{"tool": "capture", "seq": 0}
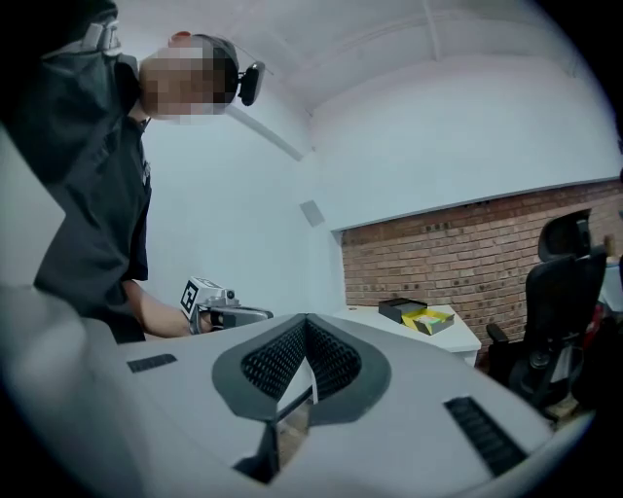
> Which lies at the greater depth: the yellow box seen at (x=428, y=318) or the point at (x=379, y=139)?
The point at (x=379, y=139) lies farther out.
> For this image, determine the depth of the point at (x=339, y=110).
About 55 inches.
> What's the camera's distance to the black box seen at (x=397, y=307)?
31 inches, roughly.
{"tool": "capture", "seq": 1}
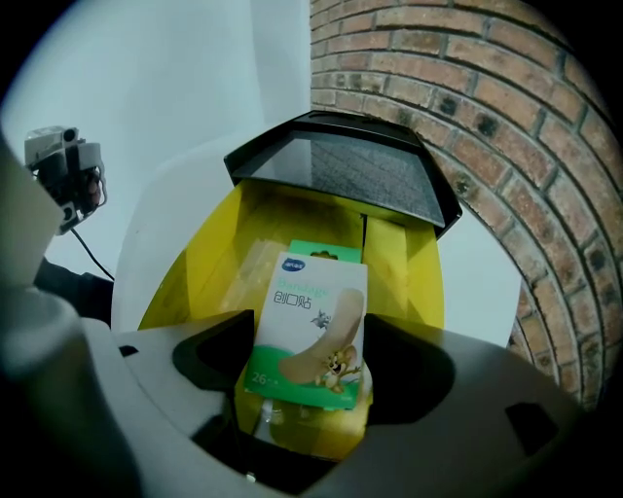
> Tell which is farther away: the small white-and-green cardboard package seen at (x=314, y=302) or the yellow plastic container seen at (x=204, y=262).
Looks like the yellow plastic container.
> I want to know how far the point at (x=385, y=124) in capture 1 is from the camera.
8 inches.
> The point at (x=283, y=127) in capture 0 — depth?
That's 46 inches.
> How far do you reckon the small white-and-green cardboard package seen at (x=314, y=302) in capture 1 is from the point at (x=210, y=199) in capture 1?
roughly 9 inches
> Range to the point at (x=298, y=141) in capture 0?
Depth: 52 inches.
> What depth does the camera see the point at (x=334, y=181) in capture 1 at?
The depth is 5 inches.
